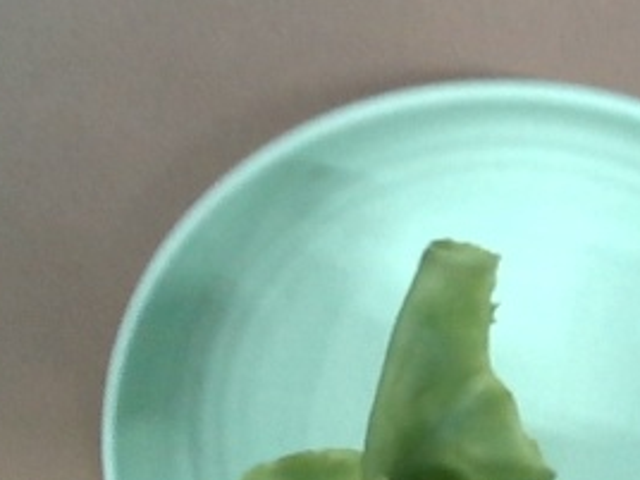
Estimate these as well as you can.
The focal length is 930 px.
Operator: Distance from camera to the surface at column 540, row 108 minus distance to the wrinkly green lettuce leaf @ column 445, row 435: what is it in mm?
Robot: ~46 mm
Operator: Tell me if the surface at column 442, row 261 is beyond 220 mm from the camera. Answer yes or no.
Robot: no
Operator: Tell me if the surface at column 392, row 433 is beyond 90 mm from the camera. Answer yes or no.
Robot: yes
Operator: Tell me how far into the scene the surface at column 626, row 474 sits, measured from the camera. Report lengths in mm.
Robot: ~220 mm
